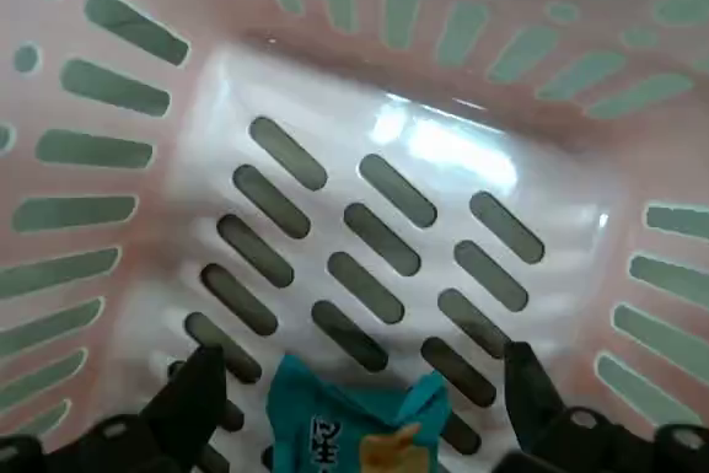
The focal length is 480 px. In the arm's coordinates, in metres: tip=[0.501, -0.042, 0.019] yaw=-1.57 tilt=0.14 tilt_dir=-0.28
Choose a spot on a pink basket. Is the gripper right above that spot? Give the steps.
Pink basket: pixel (406, 135)
Going straight down, the gripper lands at: (369, 333)
Gap right in the image: about 0.014 m
Gap up in the image: about 0.071 m
Image right, in the arm's axes = (cos(yaw), sin(yaw)) = (cos(-1.57), sin(-1.57)) = (0.001, -1.000)
Image up, in the arm's axes = (-sin(yaw), cos(yaw)) = (1.000, 0.001)
Move = gap right * image right + gap up * image up = 0.014 * (0.001, -1.000) + 0.071 * (1.000, 0.001) = (0.071, -0.014) m
Goal = tip + move = (0.501, -0.042) + (0.071, -0.014) = (0.572, -0.056) m
Distance to move = sqrt(0.071^2 + (-0.014)^2) = 0.072 m
Lined up (within 0.02 m)? 0.072 >= 0.02, so no
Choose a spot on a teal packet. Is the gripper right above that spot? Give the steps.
Teal packet: pixel (358, 418)
Going straight down, the gripper lands at: (369, 333)
Gap right in the image: about -0.003 m
Gap up in the image: about -0.014 m
Image right, in the arm's axes = (cos(yaw), sin(yaw)) = (cos(-1.57), sin(-1.57)) = (0.001, -1.000)
Image up, in the arm's axes = (-sin(yaw), cos(yaw)) = (1.000, 0.001)
Move = gap right * image right + gap up * image up = -0.003 * (0.001, -1.000) + (-0.014) * (1.000, 0.001) = (-0.014, 0.003) m
Goal = tip + move = (0.501, -0.042) + (-0.014, 0.003) = (0.487, -0.039) m
Distance to move = sqrt((-0.014)^2 + 0.003^2) = 0.014 m
Lined up (within 0.02 m)? 0.014 < 0.02, so yes
